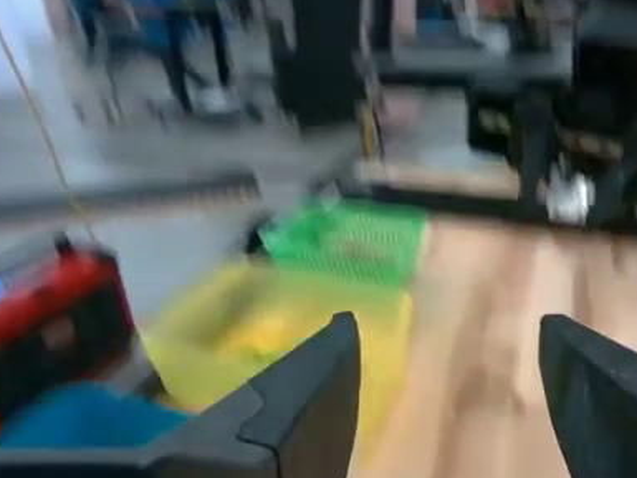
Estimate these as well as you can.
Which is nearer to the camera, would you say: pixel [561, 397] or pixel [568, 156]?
pixel [561, 397]
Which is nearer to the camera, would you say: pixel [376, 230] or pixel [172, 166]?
pixel [376, 230]
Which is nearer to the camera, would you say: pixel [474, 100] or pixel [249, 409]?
pixel [249, 409]
